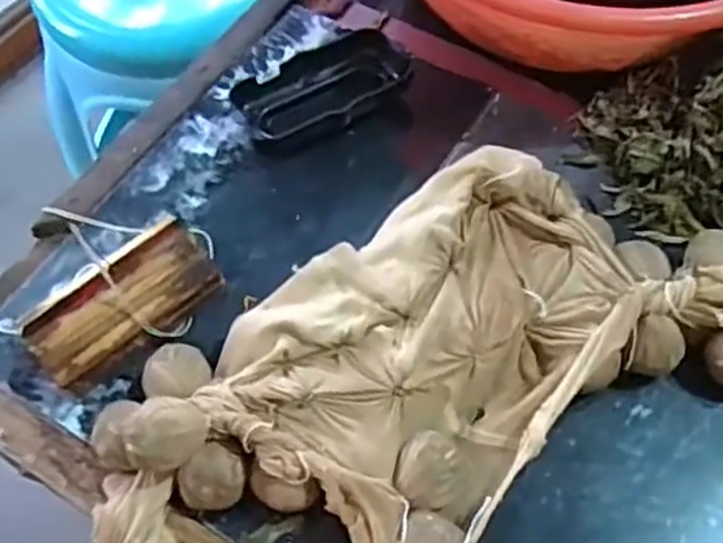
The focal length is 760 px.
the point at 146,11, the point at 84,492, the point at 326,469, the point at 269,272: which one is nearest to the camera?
the point at 326,469

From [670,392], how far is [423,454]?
0.135 metres

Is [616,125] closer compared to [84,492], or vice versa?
[84,492]

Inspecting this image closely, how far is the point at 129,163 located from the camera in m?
0.462

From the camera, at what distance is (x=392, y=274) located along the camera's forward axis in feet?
1.250

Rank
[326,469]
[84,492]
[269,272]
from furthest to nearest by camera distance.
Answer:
[269,272] → [84,492] → [326,469]

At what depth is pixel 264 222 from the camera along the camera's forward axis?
44.0cm

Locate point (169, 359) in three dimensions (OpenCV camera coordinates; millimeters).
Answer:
(-92, 42, 365)

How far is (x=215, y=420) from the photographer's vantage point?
13.16 inches

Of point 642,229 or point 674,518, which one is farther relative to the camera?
point 642,229

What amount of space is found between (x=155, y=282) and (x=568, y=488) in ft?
0.737

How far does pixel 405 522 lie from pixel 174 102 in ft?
0.987

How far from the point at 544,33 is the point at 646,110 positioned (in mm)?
75

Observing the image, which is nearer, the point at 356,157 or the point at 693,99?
the point at 693,99

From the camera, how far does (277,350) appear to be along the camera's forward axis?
0.362m

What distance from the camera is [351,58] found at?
48.0cm

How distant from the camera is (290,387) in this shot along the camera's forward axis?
350mm

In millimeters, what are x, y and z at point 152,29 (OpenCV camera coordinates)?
(-236, -273, 858)

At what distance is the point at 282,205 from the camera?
0.446 meters

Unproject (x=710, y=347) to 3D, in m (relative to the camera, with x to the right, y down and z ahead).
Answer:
(0.170, 0.037, 0.371)

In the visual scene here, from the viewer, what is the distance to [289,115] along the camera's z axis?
0.475 m

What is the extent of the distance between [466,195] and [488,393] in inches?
3.98

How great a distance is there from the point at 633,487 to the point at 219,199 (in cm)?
27.0
